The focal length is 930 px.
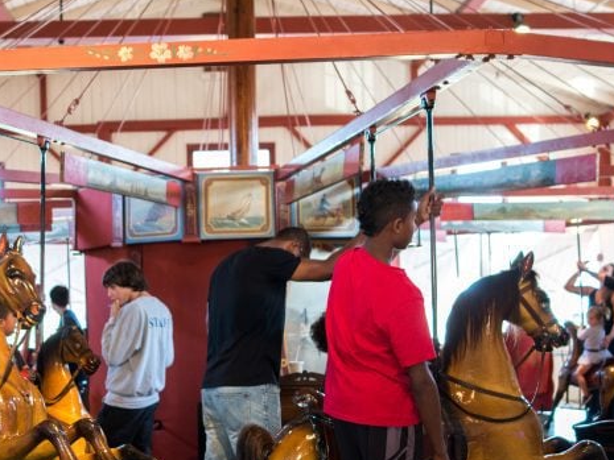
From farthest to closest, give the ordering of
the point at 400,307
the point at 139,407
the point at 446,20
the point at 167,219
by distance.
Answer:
the point at 446,20 → the point at 167,219 → the point at 139,407 → the point at 400,307

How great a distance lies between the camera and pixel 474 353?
3895mm

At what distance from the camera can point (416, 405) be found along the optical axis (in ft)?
10.6

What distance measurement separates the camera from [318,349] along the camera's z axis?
640 centimetres

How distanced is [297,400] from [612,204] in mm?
6773

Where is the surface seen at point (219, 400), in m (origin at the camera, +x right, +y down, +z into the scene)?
(-0.39, 0.77, 4.11)

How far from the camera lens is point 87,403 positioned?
7.60m

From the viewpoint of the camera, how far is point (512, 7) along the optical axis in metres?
14.5

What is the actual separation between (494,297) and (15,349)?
6.59 feet

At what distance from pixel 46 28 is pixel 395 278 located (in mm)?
10201

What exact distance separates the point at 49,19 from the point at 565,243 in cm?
1029

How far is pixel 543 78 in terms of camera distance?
1737cm

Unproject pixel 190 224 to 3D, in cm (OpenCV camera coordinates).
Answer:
(-83, -4, 656)

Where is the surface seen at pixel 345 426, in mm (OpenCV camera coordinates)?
(134, 702, 3303)

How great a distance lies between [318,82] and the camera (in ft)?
58.5

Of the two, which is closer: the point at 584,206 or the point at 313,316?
the point at 313,316

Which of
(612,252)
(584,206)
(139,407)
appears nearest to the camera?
(139,407)

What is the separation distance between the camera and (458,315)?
12.9 ft

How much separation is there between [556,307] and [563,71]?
14.6ft

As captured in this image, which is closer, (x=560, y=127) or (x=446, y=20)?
(x=446, y=20)

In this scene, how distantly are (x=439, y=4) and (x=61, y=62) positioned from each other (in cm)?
1297

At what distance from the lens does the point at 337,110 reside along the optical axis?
1781 centimetres

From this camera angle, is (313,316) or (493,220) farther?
(493,220)
